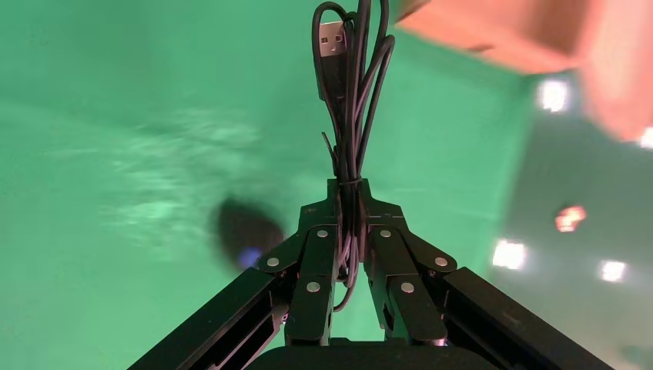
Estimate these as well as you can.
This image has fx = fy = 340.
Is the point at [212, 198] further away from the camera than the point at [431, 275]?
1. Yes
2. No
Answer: 1. Yes
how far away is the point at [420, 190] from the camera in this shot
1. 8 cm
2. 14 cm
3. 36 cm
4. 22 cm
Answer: 3. 36 cm
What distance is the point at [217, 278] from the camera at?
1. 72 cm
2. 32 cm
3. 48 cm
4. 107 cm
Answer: 2. 32 cm
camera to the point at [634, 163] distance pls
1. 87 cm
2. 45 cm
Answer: 2. 45 cm
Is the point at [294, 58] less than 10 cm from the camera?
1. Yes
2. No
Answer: 2. No
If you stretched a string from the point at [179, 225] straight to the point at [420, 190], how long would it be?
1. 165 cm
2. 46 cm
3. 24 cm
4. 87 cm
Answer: 3. 24 cm
